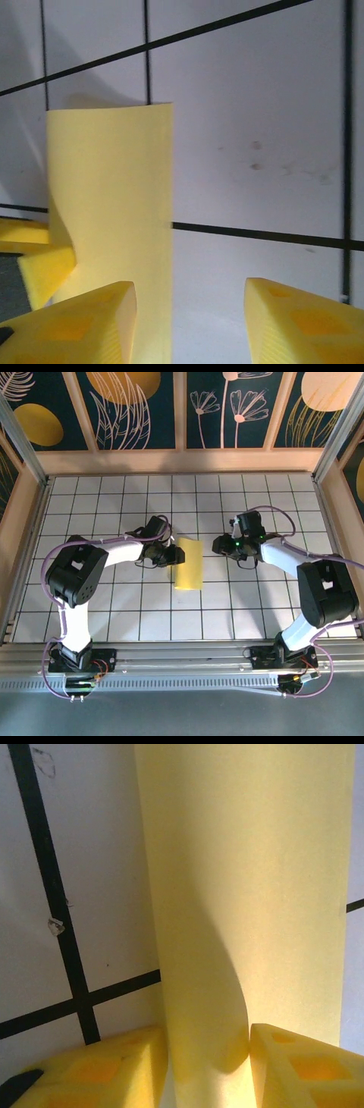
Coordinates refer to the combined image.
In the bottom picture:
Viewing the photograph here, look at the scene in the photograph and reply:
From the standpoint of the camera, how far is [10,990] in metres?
0.070

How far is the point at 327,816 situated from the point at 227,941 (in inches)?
2.36

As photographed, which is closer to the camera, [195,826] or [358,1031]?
[195,826]

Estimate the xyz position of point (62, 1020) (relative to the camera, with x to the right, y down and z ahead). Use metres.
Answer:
(-0.030, 0.024, 0.077)

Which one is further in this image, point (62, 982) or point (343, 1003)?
point (343, 1003)

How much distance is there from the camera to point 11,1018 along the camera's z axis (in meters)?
0.071

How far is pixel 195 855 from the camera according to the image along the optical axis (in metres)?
0.080

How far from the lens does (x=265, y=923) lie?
0.096 meters

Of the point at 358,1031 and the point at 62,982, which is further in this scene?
the point at 358,1031

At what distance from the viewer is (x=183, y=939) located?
0.084 m

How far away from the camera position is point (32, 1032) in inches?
2.92

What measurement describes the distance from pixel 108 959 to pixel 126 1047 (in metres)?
0.023

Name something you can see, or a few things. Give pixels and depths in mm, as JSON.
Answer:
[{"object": "paper", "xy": [246, 880], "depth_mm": 89}]

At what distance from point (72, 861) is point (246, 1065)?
8.6 cm

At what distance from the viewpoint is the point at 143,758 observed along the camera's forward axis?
74 mm

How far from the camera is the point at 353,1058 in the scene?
0.066 meters

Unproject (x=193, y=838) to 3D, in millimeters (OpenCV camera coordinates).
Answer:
(3, -23, 78)

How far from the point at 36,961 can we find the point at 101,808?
0.039m
